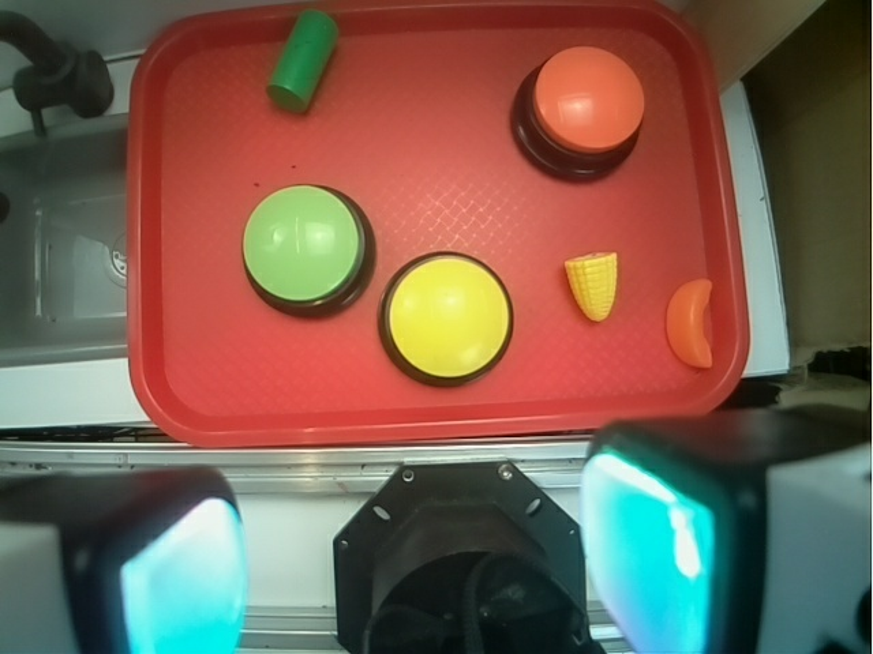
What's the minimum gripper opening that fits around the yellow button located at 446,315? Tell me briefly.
Probably around 85 millimetres.
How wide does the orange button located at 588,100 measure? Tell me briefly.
Roughly 75 millimetres.
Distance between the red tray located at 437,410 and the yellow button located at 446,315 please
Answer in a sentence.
I get 69 millimetres.
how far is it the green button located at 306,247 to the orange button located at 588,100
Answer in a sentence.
My estimate is 205 millimetres.
